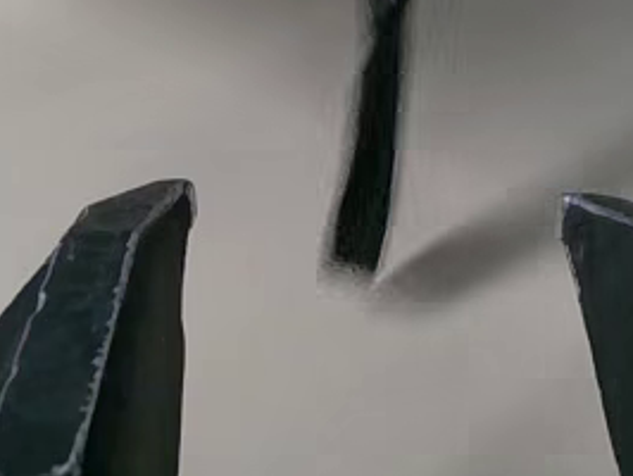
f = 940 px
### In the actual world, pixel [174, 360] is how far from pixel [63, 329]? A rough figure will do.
20 mm

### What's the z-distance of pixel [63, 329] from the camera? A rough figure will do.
69 mm

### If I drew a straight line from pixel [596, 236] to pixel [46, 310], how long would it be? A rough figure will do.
56 mm

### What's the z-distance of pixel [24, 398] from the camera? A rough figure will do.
64 mm

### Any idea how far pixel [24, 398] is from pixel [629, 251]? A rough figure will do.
55 mm

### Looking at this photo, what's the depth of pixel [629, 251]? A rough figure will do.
88 mm

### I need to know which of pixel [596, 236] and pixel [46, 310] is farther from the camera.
pixel [596, 236]

